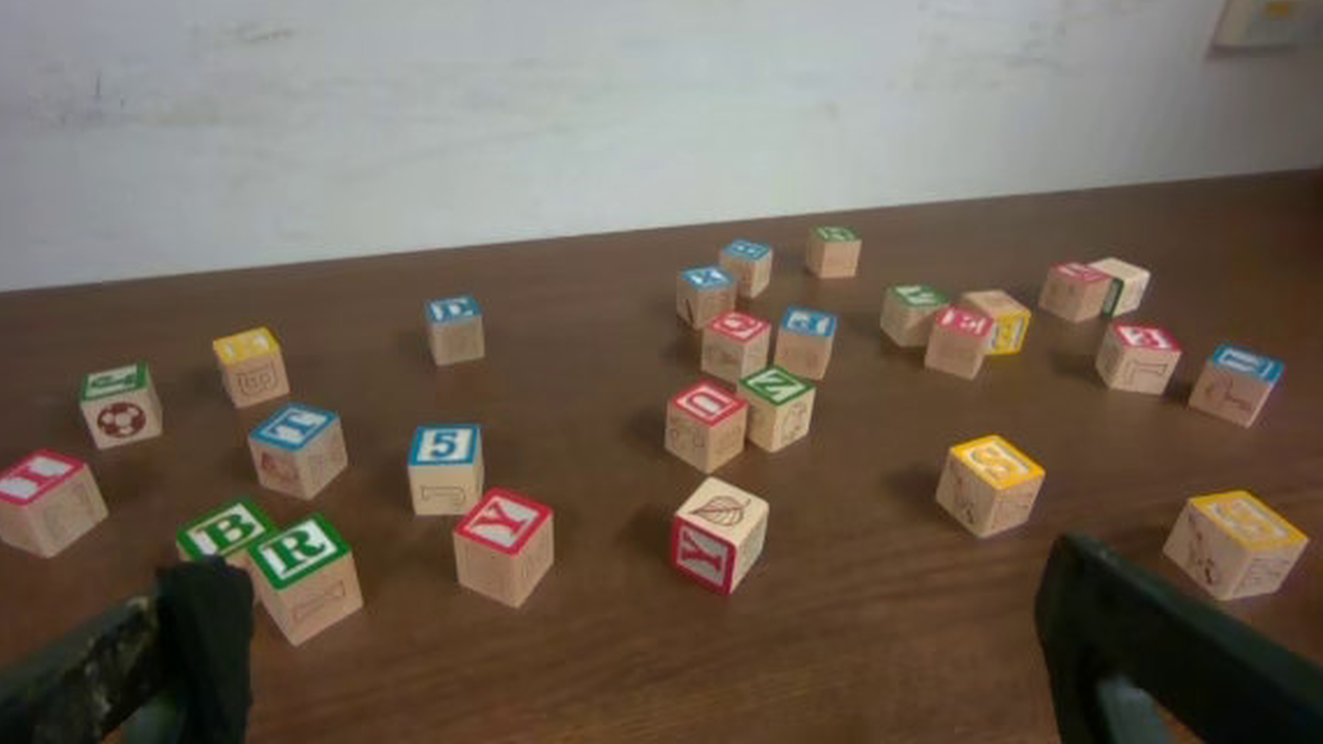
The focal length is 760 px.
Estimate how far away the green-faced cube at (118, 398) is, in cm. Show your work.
Actual span ~ 3.9 cm
Edge pixels: (111, 369), (129, 441)
Apparent span = sqrt((129 - 111)**2 + (441 - 369)**2) = 74 px
Distance = focal length * actual span / apparent span = 760 * 3.9 / 74 = 40.1 cm
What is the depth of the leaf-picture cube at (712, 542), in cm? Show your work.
Actual span ~ 4.1 cm
Edge pixels: (695, 577), (739, 490)
Apparent span = sqrt((739 - 695)**2 + (577 - 490)**2) = 97 px
Distance = focal length * actual span / apparent span = 760 * 4.1 / 97 = 32.1 cm
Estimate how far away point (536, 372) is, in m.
0.46
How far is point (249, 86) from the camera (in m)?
0.53
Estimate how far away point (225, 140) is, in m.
0.54
